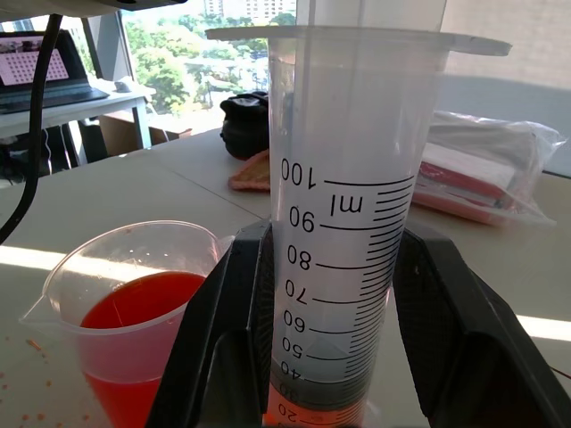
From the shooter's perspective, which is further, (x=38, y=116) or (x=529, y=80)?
(x=529, y=80)

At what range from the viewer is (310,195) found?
7.4 cm

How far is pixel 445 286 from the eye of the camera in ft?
0.210

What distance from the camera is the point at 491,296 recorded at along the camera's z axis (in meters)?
0.063

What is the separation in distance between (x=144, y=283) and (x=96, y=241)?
41 millimetres

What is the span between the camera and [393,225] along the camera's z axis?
79 mm

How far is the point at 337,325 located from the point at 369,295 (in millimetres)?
11

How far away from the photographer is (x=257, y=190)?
509 millimetres

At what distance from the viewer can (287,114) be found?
7.2 cm

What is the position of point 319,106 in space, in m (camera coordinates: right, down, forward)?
(0.007, -0.021, 0.068)

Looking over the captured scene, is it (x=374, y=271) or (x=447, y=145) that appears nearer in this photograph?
(x=374, y=271)

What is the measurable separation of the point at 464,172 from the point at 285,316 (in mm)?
388

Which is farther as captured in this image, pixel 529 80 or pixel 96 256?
pixel 529 80

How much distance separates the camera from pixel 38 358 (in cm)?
26.9

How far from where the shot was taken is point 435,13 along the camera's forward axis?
0.227ft

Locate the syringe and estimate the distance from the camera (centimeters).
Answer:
(343, 224), 7.5 centimeters

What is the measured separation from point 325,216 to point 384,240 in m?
0.015

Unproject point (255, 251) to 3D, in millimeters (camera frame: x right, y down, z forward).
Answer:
(-6, 8, 77)
